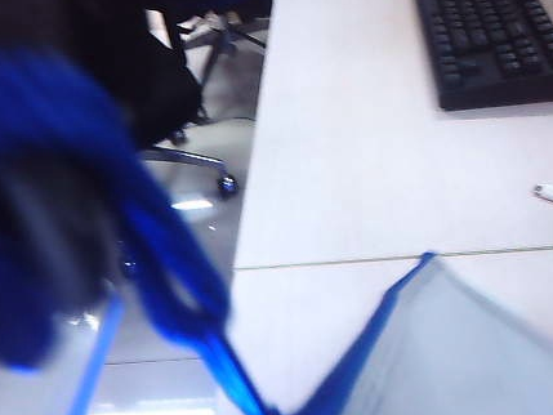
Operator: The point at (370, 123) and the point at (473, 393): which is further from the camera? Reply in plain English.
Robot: The point at (370, 123).
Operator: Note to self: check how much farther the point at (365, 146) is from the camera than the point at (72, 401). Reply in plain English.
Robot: Roughly 16.6 centimeters farther from the camera.
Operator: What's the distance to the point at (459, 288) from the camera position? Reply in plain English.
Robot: Maybe 42.6 centimeters.
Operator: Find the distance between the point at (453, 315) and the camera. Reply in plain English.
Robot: 40.9 centimeters or so.
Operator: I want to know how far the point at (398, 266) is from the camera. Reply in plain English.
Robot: Around 45.1 centimeters.
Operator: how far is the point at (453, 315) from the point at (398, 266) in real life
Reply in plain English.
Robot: Just about 6.0 centimeters.
